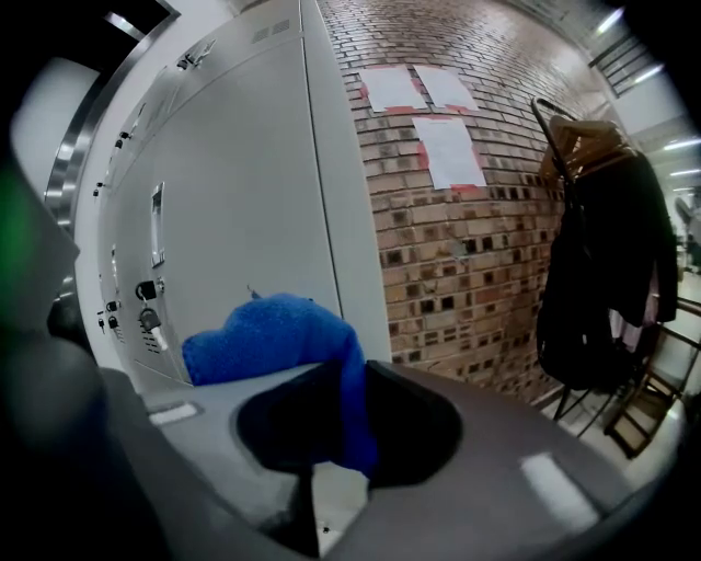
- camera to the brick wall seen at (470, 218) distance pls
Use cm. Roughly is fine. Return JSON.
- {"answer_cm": 47}
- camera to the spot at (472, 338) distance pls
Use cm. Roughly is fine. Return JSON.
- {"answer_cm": 53}
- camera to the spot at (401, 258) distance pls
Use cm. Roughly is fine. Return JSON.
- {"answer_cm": 52}
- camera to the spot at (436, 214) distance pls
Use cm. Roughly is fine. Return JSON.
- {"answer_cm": 49}
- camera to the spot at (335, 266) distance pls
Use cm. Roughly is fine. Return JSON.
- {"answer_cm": 12}
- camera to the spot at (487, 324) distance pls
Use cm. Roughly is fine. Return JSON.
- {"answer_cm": 52}
